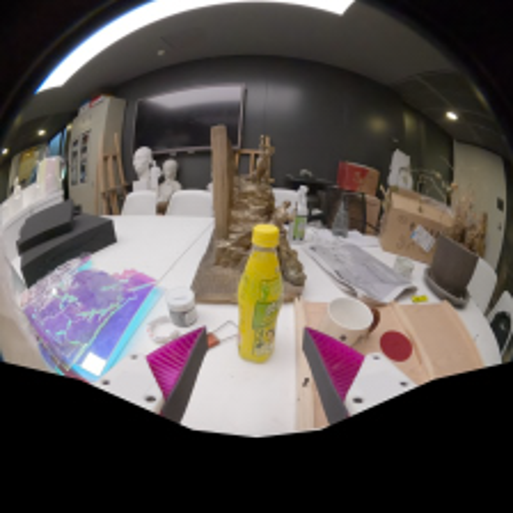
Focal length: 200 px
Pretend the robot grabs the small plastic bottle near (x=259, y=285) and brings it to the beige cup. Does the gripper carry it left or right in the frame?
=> Right.
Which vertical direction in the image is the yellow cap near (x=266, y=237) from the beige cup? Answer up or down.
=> Up.
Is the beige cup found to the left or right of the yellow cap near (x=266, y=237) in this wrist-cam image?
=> Right.
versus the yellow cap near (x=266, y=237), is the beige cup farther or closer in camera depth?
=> Farther.
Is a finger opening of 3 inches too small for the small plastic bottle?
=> No.
